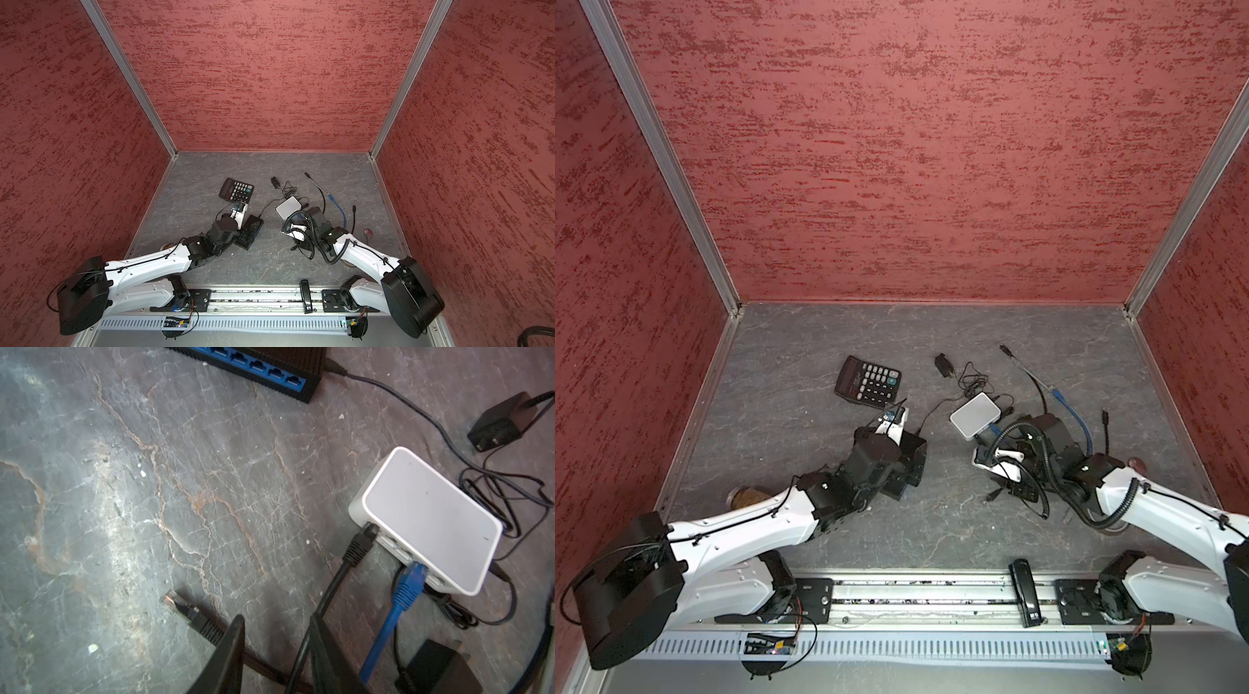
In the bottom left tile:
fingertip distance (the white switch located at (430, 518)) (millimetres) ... 143
